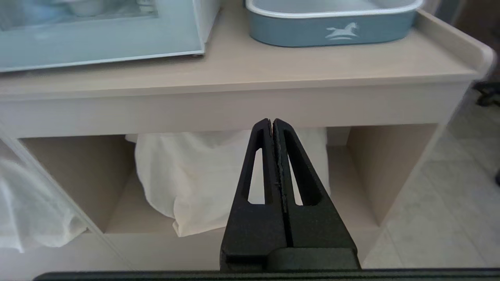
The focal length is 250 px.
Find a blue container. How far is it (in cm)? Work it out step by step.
Pixel: (290, 22)
Edge pixels: (250, 23), (412, 23)
Size in the image = 412 - 250 = 162 px
Actual size ≈ 31.1 cm
Distance from the camera = focal length · actual size / size in the image = 250 · 31.1 / 162 = 48.0 cm
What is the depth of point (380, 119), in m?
0.46
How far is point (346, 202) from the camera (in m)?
0.80
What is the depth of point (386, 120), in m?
0.46
